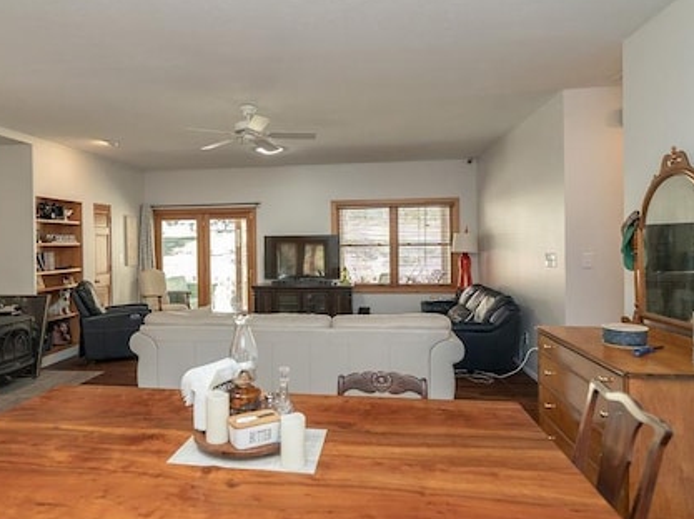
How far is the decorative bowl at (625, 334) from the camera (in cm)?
262.3
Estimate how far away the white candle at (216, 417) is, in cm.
156.1
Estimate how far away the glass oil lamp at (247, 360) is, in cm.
169.0
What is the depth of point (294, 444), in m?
1.459
